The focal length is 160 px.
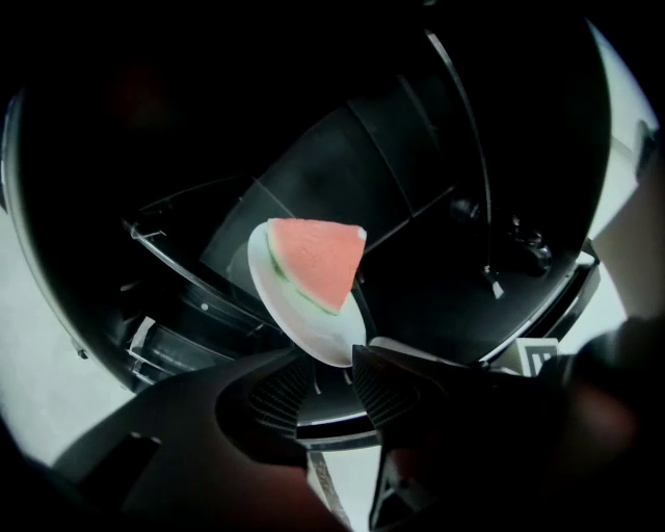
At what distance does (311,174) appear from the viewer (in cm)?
27.4

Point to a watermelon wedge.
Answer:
(313, 260)

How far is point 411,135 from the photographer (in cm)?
24.4

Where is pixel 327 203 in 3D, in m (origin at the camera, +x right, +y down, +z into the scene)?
(-0.010, -0.133, 0.311)

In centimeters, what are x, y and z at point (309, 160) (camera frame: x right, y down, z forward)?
(-4.4, -20.1, 25.9)

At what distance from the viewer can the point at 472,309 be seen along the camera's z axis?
0.637 ft

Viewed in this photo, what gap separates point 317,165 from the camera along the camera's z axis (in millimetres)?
267

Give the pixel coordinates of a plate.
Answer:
(313, 337)

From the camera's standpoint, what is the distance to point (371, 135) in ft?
0.80

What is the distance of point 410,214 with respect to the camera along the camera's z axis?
1.141 feet

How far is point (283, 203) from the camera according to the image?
0.962ft

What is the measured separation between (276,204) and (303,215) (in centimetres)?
5.9

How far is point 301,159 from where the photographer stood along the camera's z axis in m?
0.26
